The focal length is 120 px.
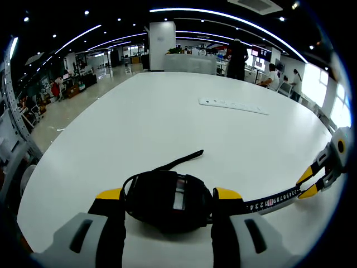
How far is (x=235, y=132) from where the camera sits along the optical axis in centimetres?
28.6

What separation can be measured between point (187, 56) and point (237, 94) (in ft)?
2.20

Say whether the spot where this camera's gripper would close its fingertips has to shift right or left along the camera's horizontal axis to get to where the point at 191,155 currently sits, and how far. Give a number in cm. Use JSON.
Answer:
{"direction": "right", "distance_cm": 3.0}

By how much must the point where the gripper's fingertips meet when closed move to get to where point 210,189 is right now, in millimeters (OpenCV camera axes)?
(56, 28, 58)

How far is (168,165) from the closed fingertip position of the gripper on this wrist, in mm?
94

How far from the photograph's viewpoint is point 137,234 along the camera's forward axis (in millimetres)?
118

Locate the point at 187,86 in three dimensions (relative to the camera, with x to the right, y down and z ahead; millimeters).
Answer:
(71, -255, 561)

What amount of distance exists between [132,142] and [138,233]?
0.19 metres

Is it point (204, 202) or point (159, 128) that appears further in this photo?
point (159, 128)

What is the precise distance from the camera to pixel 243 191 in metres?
0.17

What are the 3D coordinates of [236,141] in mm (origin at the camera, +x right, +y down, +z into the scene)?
(152, 11, 260)

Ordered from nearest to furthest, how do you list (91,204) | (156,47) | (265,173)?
(91,204), (265,173), (156,47)

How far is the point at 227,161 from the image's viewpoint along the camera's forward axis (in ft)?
0.71

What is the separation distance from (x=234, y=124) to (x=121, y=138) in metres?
0.31

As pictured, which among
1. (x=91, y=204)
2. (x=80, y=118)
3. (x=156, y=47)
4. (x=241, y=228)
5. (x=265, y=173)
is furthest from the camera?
(x=156, y=47)

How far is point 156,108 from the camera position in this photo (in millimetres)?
375

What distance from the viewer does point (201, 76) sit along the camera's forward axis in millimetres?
798

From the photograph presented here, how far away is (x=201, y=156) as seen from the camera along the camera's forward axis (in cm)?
22.8

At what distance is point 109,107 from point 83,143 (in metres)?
0.19

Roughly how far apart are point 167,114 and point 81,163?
0.887 feet

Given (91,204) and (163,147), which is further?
(163,147)

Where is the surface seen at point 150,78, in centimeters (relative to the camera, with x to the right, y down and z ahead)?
(-15.9, -40.0, 72.9)

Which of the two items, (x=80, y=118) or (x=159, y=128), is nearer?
(x=159, y=128)

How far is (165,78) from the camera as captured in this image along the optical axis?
0.71 m

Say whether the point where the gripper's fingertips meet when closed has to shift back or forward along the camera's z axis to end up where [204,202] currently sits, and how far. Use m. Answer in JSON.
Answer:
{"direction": "back", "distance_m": 0.026}

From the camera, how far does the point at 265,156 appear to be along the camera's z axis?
0.22 metres

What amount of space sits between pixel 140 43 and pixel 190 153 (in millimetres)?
6674
